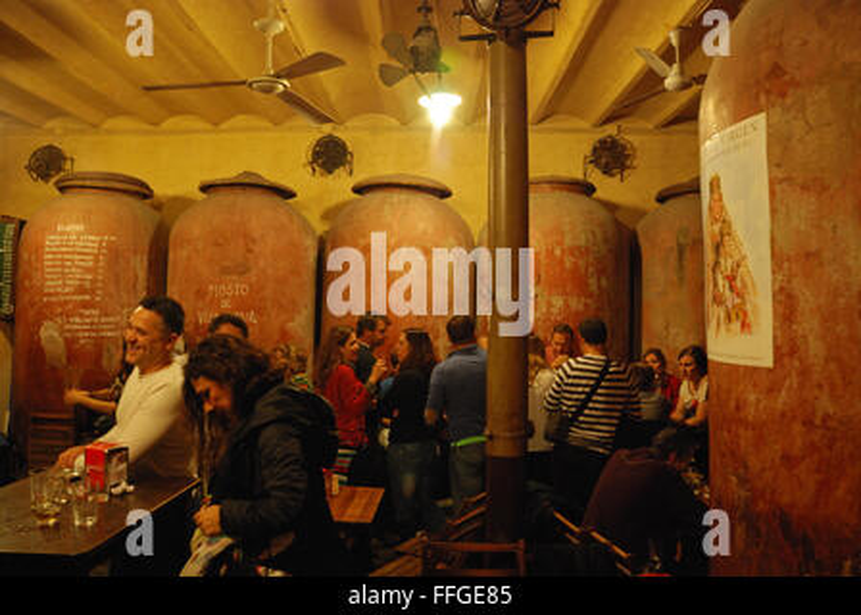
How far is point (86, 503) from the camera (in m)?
2.465
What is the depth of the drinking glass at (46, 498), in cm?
244.1
